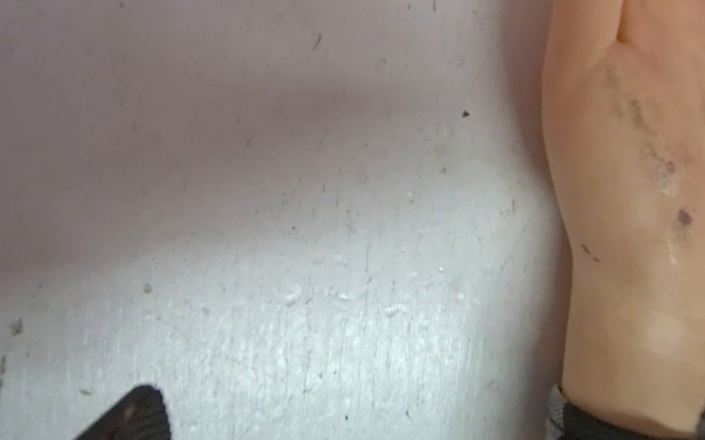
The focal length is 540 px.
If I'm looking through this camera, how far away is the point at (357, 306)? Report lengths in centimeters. 15.5
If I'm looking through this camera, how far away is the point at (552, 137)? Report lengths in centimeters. 13.9
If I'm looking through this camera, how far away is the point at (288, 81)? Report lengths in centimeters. 13.3
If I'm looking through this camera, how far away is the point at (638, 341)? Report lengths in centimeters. 14.9
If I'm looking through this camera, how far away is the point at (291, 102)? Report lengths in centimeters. 13.5
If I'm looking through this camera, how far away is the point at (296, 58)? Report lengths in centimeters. 13.2
